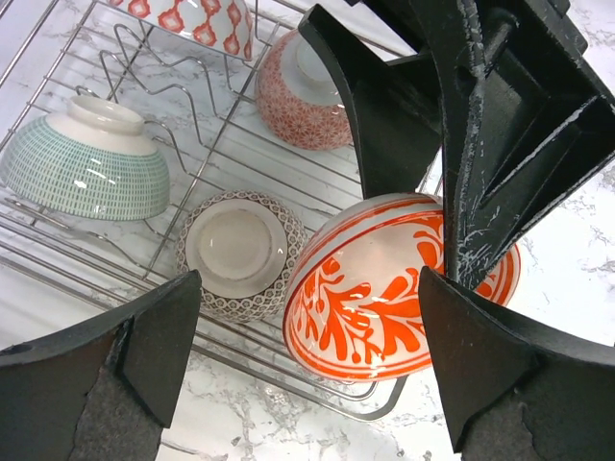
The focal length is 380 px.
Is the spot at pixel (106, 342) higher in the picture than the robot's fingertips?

No.

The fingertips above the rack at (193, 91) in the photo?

No.

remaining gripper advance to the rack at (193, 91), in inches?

10.6 inches ahead.

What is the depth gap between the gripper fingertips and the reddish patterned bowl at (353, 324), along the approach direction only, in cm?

Close to 1.2 centimetres.

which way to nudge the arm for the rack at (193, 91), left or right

Looks like left.

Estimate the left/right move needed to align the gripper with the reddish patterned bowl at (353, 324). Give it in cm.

About 2.4 centimetres to the right, I think.

